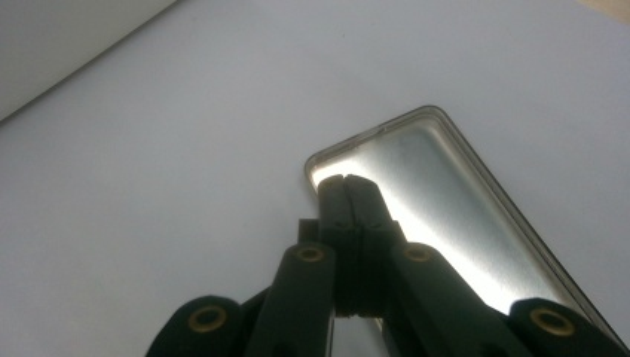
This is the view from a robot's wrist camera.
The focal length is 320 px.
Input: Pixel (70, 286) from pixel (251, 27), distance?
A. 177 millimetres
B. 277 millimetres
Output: A.
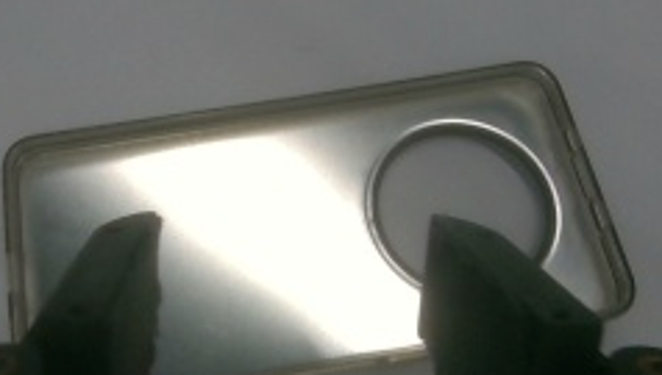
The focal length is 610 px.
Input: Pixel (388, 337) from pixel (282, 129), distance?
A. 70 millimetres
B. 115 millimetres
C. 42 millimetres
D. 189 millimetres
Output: A.
